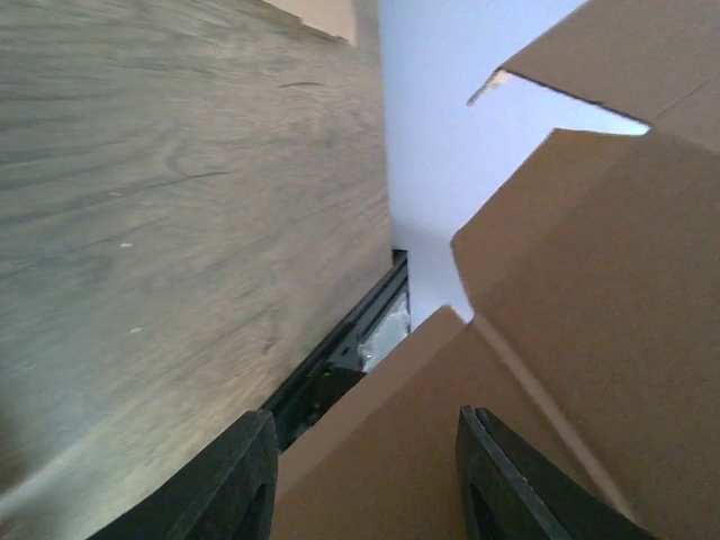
i need the depth for the point at (x=322, y=354)
Roughly is fine. Write numbers in words. Answer: forty-five centimetres
what is the distance from camera to the point at (x=405, y=196) minus the distance to the point at (x=200, y=199)
Roughly is fine. Write numbers in words. Answer: thirty-eight centimetres
Looking at this photo, what's the depth of the point at (x=587, y=351)? Roughly is fine. Write numbers in words. Answer: eleven centimetres
What depth does the camera see the point at (x=496, y=498) at? Roughly is fine. Write numbers in words. Answer: seven centimetres
How much distance lies between the point at (x=200, y=199) and the point at (x=15, y=347), point to point? Roughly is fine. Write numbers in words. Answer: thirteen centimetres
